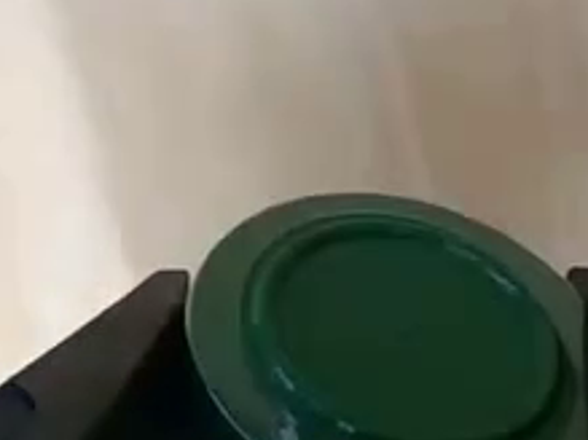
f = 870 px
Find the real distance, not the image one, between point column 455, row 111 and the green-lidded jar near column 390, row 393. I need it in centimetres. 10.6 centimeters
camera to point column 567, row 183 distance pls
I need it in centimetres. 17.8 centimeters
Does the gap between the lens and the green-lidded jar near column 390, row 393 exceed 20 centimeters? nope
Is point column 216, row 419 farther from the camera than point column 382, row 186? nope
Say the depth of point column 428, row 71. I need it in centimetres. 17.5 centimeters
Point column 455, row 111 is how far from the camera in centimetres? 17.7 centimeters
